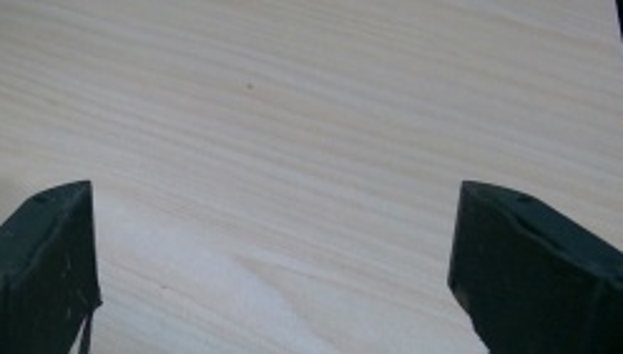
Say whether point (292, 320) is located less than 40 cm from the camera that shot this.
Yes.
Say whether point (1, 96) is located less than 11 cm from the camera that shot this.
No.
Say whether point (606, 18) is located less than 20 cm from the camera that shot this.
No.
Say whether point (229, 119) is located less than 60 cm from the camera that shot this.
Yes.
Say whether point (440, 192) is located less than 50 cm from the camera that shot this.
Yes.
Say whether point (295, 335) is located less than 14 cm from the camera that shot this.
No.
